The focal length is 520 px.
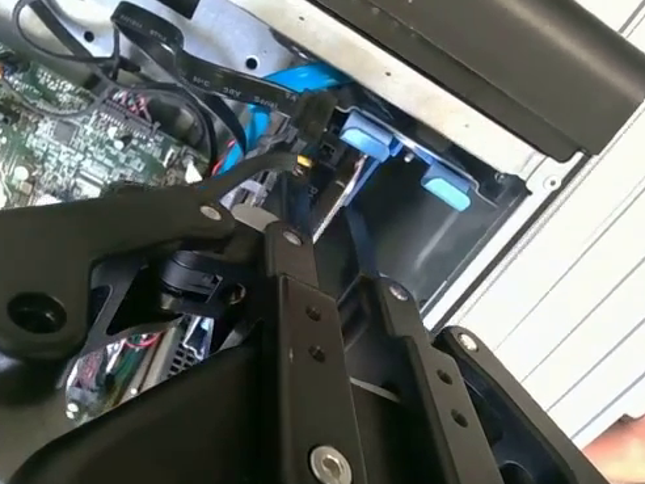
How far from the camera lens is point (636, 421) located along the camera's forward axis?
0.568 m

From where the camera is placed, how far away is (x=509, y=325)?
1.265 feet

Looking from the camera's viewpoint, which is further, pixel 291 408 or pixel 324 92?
pixel 324 92

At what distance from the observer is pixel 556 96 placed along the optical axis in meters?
0.150

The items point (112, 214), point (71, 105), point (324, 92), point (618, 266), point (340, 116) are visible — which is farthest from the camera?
point (618, 266)

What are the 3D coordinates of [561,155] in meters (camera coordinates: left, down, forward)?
(-0.071, -0.026, 0.158)

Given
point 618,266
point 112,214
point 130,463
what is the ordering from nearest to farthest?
1. point 130,463
2. point 112,214
3. point 618,266

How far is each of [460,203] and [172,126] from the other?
0.199m

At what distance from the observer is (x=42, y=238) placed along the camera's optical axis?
7.9 centimetres

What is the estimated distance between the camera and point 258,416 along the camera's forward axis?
0.077 meters

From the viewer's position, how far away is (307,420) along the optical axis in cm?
7.1

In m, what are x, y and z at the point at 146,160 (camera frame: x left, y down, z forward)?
(0.107, -0.049, 0.310)

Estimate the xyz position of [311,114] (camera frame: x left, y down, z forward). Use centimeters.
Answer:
(0.3, -3.5, 14.2)

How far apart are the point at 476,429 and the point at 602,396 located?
39.6 cm

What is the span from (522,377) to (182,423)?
38.5cm

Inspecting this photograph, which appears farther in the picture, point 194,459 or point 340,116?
point 340,116

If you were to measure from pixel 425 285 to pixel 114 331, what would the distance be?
134 millimetres

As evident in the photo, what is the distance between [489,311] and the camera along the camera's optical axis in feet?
1.248

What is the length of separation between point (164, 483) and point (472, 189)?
144 millimetres

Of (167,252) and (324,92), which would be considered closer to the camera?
(167,252)

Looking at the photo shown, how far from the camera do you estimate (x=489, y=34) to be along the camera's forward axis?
142 millimetres

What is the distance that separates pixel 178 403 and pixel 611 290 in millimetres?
373

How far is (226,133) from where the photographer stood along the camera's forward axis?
0.987 ft
